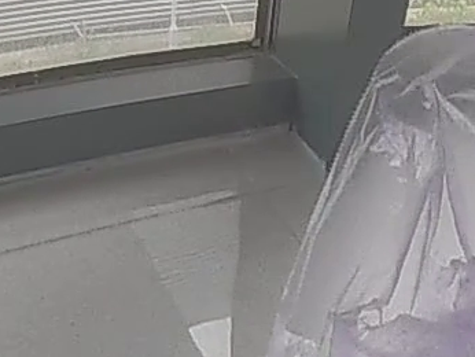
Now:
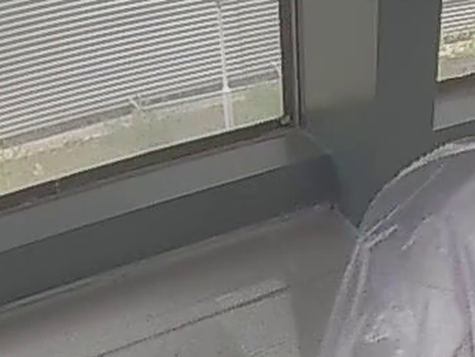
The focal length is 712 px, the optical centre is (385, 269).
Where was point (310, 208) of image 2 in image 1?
[270, 127]
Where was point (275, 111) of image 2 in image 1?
[245, 34]
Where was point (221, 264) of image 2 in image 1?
[181, 168]
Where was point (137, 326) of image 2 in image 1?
[98, 214]
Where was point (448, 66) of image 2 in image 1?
[411, 18]
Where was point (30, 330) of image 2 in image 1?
out of view
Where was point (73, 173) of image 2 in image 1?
[48, 67]
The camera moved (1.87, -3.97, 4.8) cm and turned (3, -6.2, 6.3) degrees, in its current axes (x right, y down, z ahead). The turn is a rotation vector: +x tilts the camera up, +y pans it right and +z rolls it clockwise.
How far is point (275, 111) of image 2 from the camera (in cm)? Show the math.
Same point in image 1: (245, 34)
Lens distortion: too large to triangulate
Estimated depth ≈ 72.1 cm
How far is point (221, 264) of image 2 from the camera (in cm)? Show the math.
Same point in image 1: (181, 168)
Lens distortion: too large to triangulate
Estimated depth ≈ 64.9 cm
